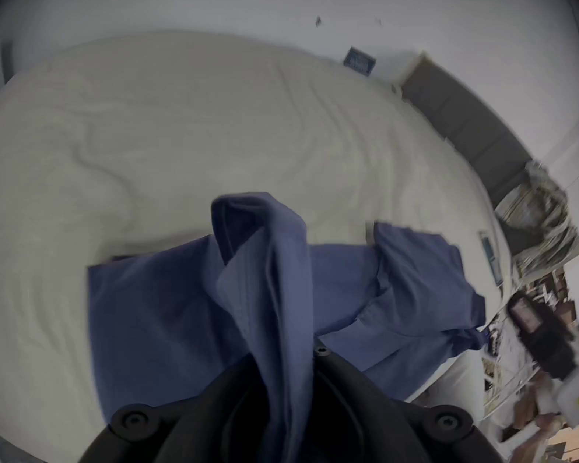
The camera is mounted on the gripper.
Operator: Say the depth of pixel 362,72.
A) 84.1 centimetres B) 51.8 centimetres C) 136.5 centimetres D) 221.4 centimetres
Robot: A) 84.1 centimetres
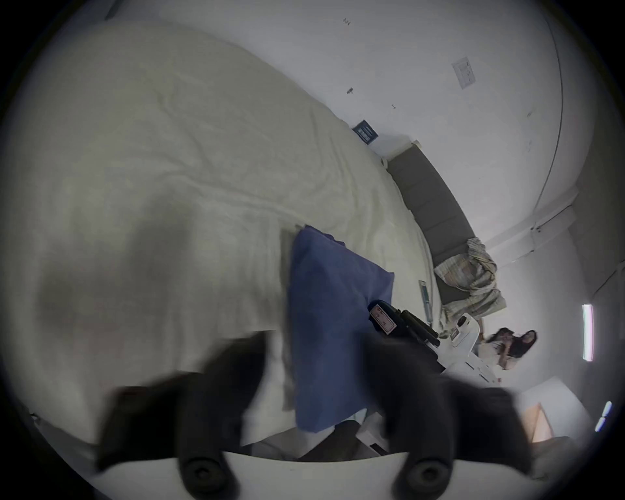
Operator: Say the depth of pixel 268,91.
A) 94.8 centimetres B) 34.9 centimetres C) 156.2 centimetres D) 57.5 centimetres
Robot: B) 34.9 centimetres
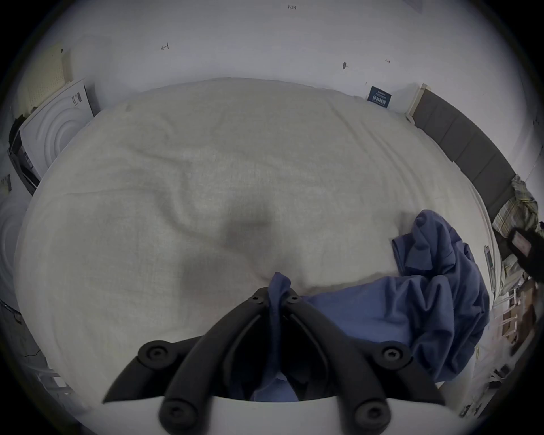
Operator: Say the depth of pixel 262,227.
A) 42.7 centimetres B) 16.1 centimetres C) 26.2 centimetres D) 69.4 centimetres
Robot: B) 16.1 centimetres
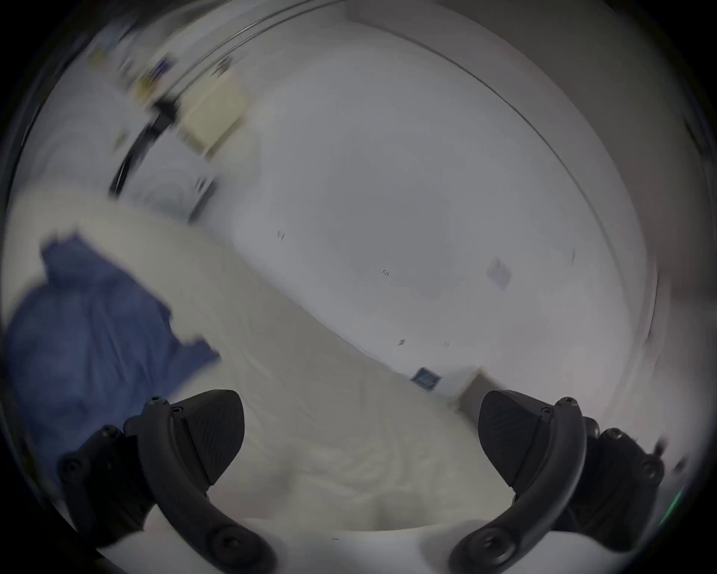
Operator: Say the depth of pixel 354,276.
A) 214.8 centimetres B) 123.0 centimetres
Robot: B) 123.0 centimetres
